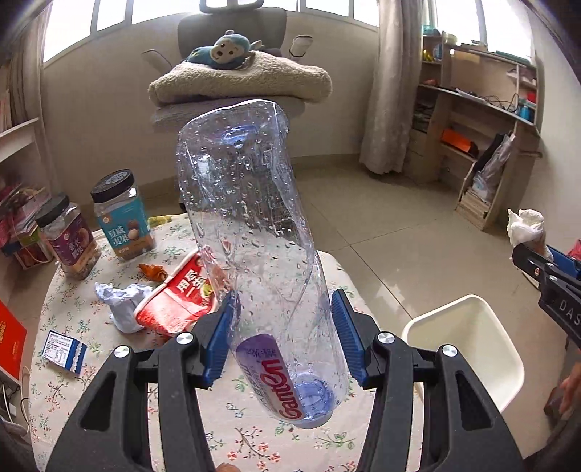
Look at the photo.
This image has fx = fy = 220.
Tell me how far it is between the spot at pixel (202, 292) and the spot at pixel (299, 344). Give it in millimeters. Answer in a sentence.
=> The real-world distance between the spot at pixel (202, 292) and the spot at pixel (299, 344) is approximately 201 mm.
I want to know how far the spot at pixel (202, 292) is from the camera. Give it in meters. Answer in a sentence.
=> The distance from the camera to the spot at pixel (202, 292) is 0.267 m.
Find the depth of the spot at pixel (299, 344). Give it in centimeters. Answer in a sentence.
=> The spot at pixel (299, 344) appears at a camera distance of 10.3 cm.
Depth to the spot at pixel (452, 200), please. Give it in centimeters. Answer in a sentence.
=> The spot at pixel (452, 200) lies at roughly 119.7 cm from the camera.
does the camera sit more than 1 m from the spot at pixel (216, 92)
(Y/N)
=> N
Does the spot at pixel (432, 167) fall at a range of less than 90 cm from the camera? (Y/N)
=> N
